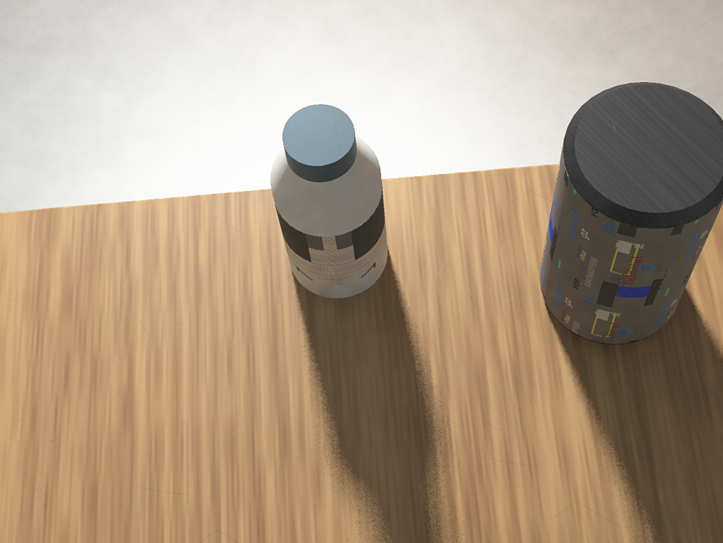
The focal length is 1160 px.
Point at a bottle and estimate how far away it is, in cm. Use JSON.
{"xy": [330, 203], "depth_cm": 48.6}
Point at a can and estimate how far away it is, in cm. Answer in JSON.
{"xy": [630, 210], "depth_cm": 43.3}
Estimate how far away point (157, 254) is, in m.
0.575
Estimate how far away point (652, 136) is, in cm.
44.6
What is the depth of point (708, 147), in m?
0.443
